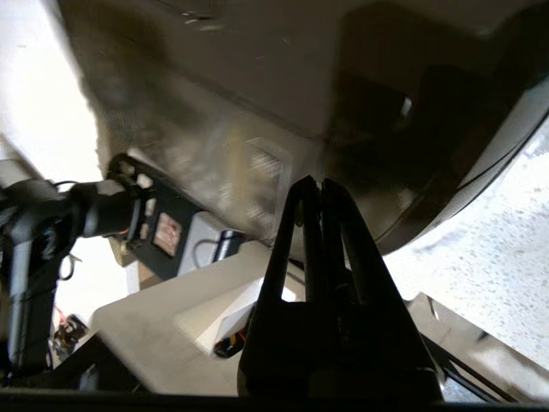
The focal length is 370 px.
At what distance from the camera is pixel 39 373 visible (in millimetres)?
573

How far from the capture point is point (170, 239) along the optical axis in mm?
569

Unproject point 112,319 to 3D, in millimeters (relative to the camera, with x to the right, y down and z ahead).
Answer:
(-126, 88, 290)

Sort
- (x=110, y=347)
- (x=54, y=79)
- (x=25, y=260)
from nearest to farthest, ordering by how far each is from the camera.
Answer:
(x=110, y=347) → (x=25, y=260) → (x=54, y=79)

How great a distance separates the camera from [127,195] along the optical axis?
0.581 m

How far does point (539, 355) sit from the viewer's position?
1.020 ft

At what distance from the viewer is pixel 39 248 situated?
49.4cm

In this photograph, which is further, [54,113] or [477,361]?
[54,113]

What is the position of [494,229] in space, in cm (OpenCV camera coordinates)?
(18.3, 1.9, 30.0)

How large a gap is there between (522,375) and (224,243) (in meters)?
0.352

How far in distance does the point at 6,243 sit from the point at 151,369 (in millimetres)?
335

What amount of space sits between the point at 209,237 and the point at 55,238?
8.21 inches

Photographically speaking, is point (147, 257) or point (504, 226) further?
point (147, 257)

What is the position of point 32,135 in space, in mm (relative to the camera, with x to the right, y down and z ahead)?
(-590, -171, 912)

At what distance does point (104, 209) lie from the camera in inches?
21.57

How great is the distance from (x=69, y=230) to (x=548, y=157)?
1.822ft

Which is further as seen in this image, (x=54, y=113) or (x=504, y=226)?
(x=54, y=113)

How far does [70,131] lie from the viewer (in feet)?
2.507

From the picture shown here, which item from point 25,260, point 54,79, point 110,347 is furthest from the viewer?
point 54,79

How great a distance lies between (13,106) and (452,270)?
1.065m

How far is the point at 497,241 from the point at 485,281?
0.135ft

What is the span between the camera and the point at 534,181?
0.270 metres

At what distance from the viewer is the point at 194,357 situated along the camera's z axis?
282 mm
